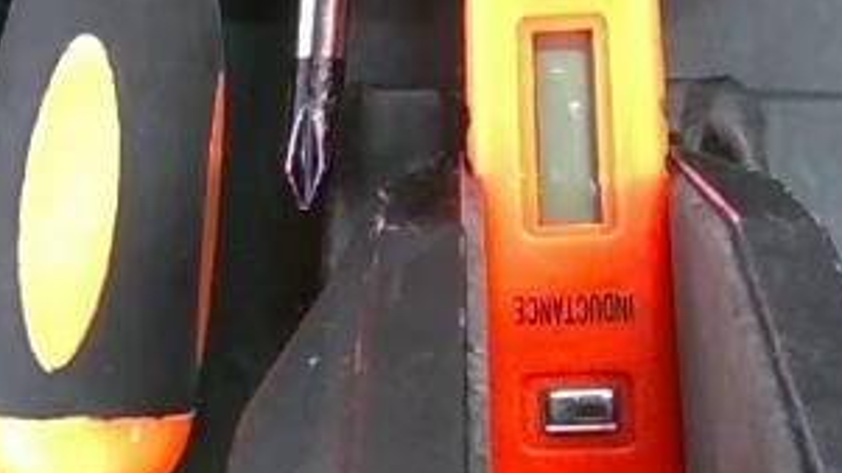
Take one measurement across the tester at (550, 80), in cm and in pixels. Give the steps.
Real size ≈ 1.6 cm
Edge pixels: (467, 84), (660, 77)
Apparent size = √((660 − 467)² + (84 − 77)²) = 193 px
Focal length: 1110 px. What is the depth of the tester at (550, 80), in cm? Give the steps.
Depth = focal length × real size ÷ apparent size = 1110 × 1.6 ÷ 193 = 9.2 cm
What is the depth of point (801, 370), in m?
0.066
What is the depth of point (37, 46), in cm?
10.5
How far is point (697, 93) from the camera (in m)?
0.105
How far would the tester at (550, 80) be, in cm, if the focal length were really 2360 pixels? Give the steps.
Depth = focal length × real size ÷ apparent size = 2360 × 1.6 ÷ 193 = 19.6 cm
